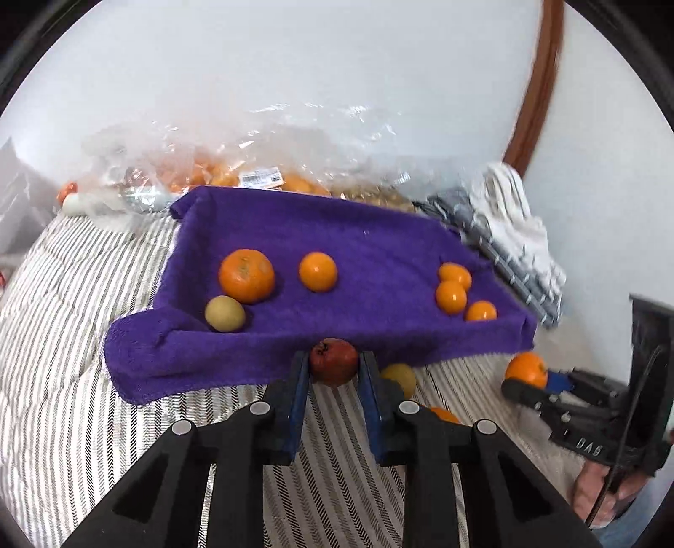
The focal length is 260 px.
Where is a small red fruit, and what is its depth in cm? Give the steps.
Location: (334, 361)
Endpoints: (332, 387), (335, 338)
Apparent size = √((335 − 332)² + (387 − 338)²) = 49 px
Physical size ≈ 2.2 cm
Distance = focal length × physical size / apparent size = 260 × 2.2 / 49 = 11.7 cm
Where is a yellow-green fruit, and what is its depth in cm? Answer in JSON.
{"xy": [225, 313], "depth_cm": 14.8}
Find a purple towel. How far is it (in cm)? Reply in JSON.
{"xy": [379, 249], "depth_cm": 30.3}
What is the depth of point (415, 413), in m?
0.074
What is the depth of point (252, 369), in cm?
13.3
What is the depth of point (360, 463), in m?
0.123
